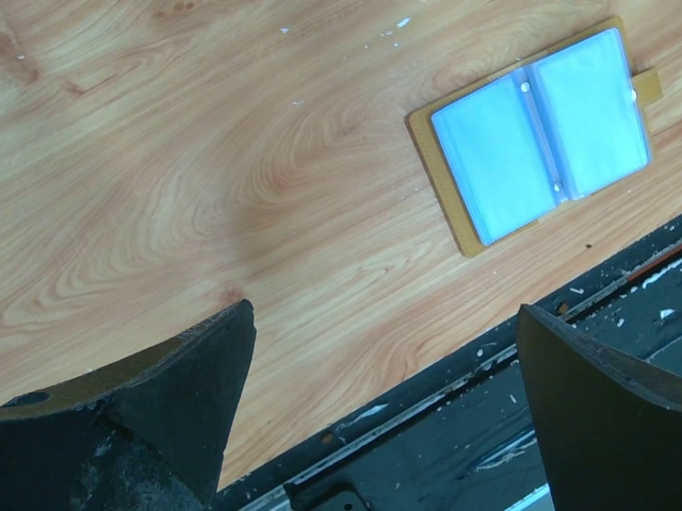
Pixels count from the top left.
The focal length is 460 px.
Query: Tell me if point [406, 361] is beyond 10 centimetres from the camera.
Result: yep
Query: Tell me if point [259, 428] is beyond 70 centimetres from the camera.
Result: nope
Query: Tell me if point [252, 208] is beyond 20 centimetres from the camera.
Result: yep
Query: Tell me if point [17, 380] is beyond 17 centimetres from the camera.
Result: yep
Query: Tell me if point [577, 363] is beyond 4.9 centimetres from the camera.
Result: yep
